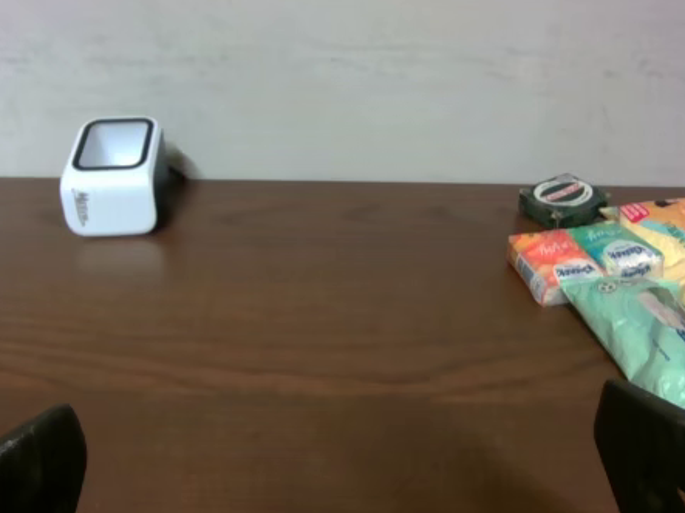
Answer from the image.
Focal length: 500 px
- Camera-to-spot at x=390, y=223 range? Measure in centimeters. No need to be exact. Leave out the unit.
= 53
- Between the spot at x=310, y=277 and the spot at x=415, y=353, which is at greater depth?
= spot at x=310, y=277
- Find how much deeper the spot at x=524, y=167 is than the spot at x=644, y=451 in this image. Measure in centimeters. No need to be exact. Leave out the unit.
= 52
- Is it more than 30cm from the camera to the spot at x=492, y=105? Reply YES or NO.
= YES
- i need the depth for the spot at x=286, y=115
Measure in centimeters. No need to be exact. Leave out the unit.
= 57
